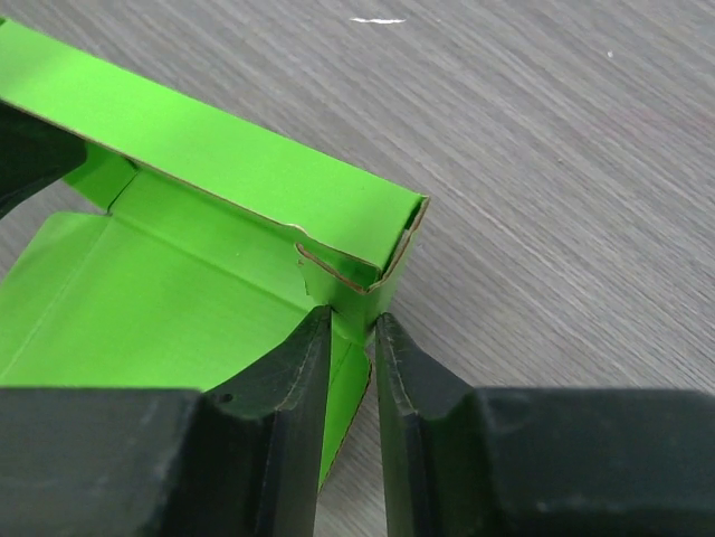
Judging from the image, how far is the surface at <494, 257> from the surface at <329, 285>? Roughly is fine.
Best guess: 9 centimetres.

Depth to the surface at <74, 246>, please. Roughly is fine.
About 18 centimetres.

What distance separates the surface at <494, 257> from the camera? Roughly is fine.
18 centimetres or so.

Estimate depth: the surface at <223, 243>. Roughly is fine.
I'd estimate 18 centimetres.

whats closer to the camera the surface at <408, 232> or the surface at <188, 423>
Should be the surface at <188, 423>.

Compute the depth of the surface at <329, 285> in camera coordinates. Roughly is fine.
I'd say 13 centimetres.

